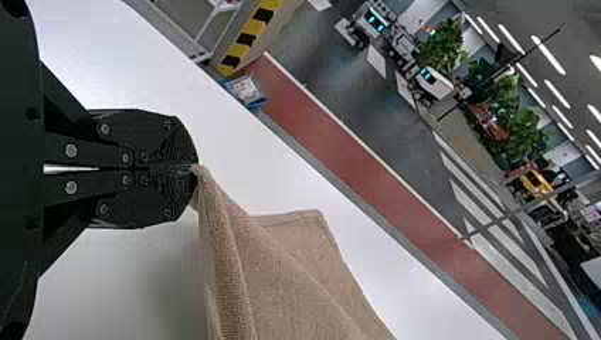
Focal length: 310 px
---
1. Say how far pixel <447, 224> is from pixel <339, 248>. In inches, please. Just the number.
134.9
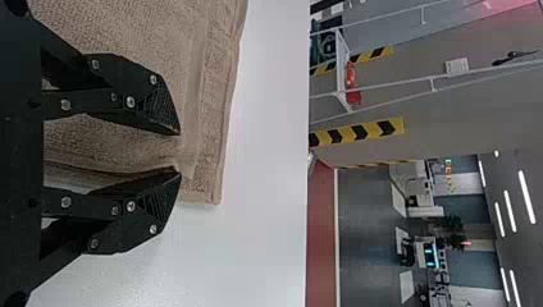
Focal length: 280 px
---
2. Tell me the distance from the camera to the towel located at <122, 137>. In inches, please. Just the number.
6.8
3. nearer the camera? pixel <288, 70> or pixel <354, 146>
pixel <288, 70>
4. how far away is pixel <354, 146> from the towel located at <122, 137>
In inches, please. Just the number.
87.0
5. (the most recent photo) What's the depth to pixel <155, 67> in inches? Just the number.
8.0
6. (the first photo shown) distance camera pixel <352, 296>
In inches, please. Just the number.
14.9
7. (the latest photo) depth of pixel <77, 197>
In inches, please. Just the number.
4.6
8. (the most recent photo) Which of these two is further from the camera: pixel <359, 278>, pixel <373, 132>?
pixel <359, 278>
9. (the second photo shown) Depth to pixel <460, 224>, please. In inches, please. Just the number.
433.2
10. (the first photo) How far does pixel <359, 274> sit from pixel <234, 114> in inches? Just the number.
11.6
